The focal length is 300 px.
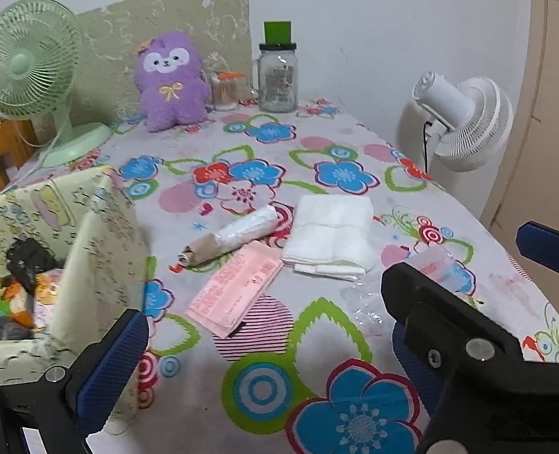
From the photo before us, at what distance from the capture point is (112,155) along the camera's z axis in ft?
1.48

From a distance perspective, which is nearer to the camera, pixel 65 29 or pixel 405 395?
pixel 405 395

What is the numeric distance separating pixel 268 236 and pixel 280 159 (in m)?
0.16

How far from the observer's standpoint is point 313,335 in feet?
0.66

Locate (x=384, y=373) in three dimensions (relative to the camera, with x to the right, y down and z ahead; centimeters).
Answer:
(7.2, 9.9, 17.5)

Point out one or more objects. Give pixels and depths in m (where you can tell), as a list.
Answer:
- flowered cloth [266, 392]: 0.168 m
- green desk fan [24, 69]
- pale patterned fabric box [20, 272]: 0.171 m
- flat pink packet [237, 296]: 0.217 m
- purple plush toy [169, 81]: 0.487 m
- folded white cloth [330, 236]: 0.247 m

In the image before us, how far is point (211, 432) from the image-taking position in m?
0.14

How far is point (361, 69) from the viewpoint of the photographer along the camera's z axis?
698mm

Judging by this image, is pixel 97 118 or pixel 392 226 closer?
pixel 392 226

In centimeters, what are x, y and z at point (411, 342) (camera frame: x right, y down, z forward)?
(3.6, 3.1, 7.0)

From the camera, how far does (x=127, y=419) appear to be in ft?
0.46

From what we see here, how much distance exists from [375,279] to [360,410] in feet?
0.37

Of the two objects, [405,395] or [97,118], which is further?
[97,118]

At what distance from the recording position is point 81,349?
0.333 feet

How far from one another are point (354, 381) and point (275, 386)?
5.2 cm

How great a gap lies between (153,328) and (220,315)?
5.4cm

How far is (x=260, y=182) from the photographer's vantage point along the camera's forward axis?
0.36 meters

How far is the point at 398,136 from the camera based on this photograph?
2.834ft
